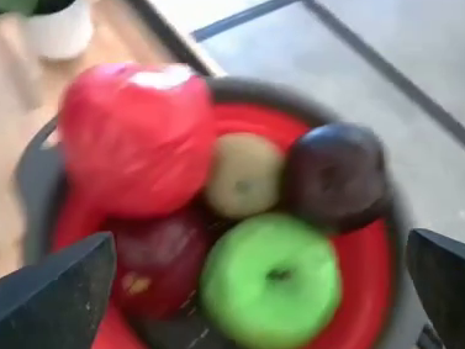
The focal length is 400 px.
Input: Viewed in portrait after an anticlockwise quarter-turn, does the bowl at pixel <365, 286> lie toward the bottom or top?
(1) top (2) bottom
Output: (1) top
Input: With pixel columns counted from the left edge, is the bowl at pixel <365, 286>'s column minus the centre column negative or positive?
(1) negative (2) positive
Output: (2) positive
